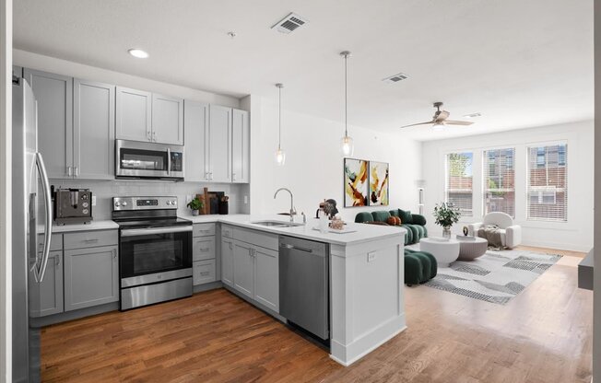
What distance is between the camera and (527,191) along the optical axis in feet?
23.1

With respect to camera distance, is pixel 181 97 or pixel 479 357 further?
pixel 181 97

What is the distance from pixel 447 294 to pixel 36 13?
4888mm

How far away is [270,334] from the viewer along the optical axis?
2.69 metres

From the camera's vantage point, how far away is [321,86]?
416cm

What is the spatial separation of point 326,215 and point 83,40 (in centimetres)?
282

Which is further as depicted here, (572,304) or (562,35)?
(572,304)

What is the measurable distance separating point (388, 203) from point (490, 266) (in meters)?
2.86

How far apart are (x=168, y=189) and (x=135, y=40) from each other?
1.82m

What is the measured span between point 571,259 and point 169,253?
680 cm

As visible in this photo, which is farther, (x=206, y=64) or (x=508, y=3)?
(x=206, y=64)

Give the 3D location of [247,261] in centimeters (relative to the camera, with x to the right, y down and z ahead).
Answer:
(-57, 75, 330)

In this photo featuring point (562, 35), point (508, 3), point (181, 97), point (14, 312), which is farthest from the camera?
point (181, 97)

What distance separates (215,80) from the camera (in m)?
3.99

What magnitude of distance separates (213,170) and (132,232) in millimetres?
1348

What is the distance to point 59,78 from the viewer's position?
3113 mm

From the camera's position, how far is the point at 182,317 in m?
3.07

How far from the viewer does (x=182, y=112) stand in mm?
3914

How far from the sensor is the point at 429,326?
285 centimetres

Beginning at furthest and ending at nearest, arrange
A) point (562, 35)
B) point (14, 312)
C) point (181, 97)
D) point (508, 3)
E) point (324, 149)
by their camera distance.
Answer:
point (324, 149), point (181, 97), point (562, 35), point (508, 3), point (14, 312)

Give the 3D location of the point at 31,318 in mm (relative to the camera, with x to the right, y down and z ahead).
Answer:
(-1490, 703, 1707)

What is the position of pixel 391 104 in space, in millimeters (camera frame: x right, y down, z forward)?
(1486, -1425, 5039)

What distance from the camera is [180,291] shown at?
3545 millimetres
